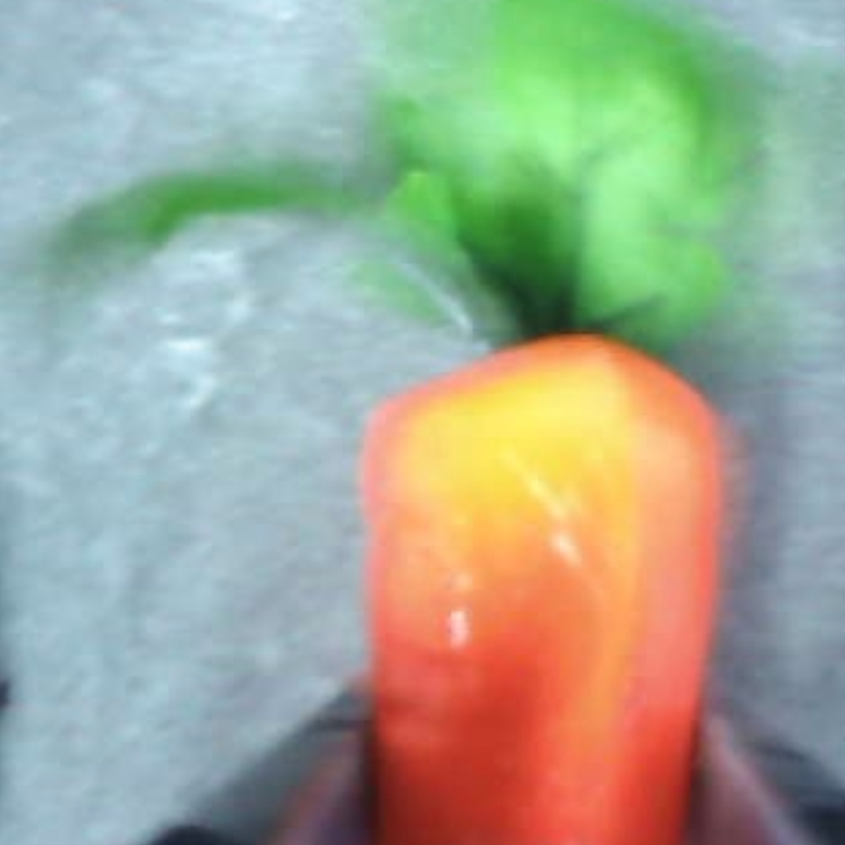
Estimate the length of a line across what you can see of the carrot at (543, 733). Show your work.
Actual size ≈ 3.3 cm
Opposite edges: (370, 733), (699, 733)
Apparent size = 699 - 370 = 329 px
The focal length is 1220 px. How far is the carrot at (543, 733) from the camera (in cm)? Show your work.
Distance = focal length · actual size / apparent size = 1220 · 3.3 / 329 = 12.2 cm
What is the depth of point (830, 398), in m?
0.155
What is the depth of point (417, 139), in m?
0.165
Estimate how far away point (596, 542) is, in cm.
11.4
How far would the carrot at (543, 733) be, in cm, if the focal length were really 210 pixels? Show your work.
Distance = focal length · actual size / apparent size = 210 · 3.3 / 329 = 2.1 cm
